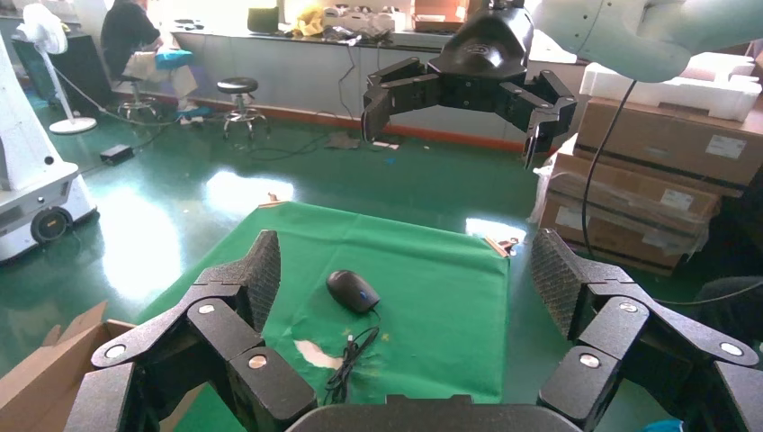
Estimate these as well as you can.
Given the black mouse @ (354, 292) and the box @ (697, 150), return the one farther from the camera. the box
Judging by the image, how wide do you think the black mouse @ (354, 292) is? 6.2 cm
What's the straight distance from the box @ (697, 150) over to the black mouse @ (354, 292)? 92.8 cm
